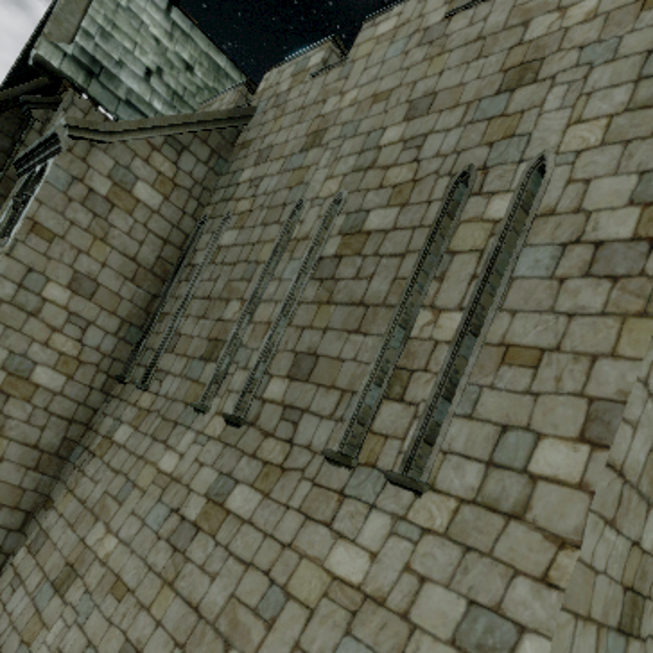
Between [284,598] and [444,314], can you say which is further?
[444,314]

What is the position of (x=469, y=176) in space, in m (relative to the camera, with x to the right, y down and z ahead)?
(1.63, -1.65, 6.78)

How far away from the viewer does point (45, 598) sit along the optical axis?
25.3 ft

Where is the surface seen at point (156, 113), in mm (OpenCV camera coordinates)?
(-4408, -5417, 16039)

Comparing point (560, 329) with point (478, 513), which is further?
point (560, 329)

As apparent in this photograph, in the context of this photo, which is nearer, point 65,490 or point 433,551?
point 433,551

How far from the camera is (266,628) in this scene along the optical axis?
5.02 metres

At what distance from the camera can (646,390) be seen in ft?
13.9

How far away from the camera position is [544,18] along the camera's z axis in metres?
7.21

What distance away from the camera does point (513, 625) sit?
3733 millimetres

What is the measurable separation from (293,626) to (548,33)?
6.98 m

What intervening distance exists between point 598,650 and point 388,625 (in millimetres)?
1575

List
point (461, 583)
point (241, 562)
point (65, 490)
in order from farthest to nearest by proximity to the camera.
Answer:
point (65, 490), point (241, 562), point (461, 583)

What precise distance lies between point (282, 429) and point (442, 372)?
2.25m

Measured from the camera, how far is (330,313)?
7.32m

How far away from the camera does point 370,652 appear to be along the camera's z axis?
4248 millimetres

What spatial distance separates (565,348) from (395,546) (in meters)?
2.21

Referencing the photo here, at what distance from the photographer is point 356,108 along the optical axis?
952 cm

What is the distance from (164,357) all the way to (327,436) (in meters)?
4.88

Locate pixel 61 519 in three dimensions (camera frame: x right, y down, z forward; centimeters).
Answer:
(-421, 310, 891)

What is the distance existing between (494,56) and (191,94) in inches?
478

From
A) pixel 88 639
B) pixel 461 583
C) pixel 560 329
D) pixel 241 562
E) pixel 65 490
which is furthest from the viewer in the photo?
pixel 65 490

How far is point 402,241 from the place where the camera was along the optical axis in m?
7.00
